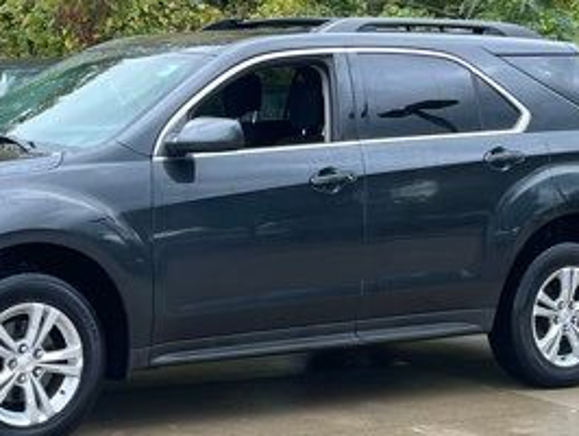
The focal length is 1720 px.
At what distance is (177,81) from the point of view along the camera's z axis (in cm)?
822

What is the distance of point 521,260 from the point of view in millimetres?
9171

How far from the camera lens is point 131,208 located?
306 inches

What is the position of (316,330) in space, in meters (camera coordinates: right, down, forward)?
(0.13, 0.54, 8.39)

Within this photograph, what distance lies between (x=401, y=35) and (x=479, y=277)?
1.31 metres

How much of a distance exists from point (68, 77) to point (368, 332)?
6.64 feet

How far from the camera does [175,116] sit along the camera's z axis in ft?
26.4

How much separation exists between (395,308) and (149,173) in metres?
1.54

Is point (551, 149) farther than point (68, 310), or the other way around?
point (551, 149)

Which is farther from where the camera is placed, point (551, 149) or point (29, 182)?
point (551, 149)

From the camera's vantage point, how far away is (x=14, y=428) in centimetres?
748

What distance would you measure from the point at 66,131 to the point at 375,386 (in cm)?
227

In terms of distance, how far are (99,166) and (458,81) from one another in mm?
2206

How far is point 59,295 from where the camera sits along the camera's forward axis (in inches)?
298

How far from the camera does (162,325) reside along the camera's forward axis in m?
7.87

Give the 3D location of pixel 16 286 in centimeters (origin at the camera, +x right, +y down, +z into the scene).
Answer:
(-119, 30, 746)

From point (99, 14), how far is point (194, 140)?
15443 millimetres

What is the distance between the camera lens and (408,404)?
881 centimetres

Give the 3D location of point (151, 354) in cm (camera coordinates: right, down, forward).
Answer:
(-63, 62, 788)

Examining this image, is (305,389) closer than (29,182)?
No

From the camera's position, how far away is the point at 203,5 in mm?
24302
